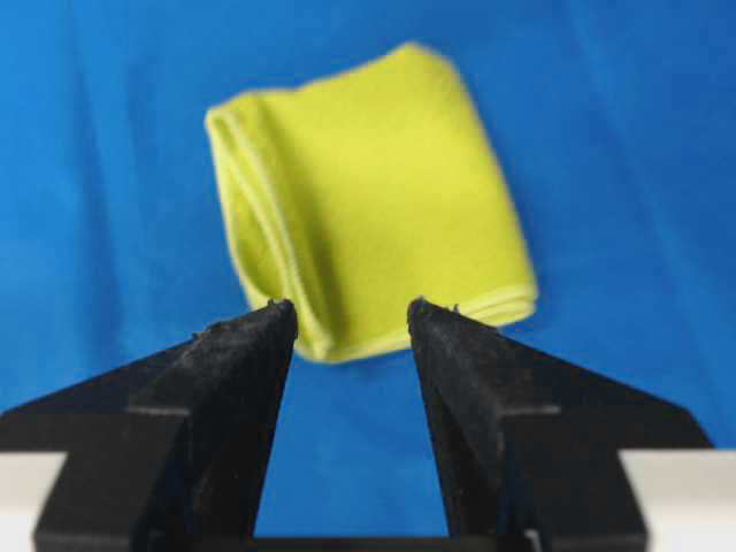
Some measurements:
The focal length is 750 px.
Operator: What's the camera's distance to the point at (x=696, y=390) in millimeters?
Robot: 353
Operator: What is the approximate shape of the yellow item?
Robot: The yellow item is roughly rectangular.
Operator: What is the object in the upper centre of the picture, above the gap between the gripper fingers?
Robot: It is a folded yellow cloth.
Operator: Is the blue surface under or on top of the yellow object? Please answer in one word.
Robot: Under.
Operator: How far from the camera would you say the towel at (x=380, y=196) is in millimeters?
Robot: 381
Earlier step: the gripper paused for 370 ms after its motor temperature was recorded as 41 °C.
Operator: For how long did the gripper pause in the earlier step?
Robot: The gripper paused for 370 ms.
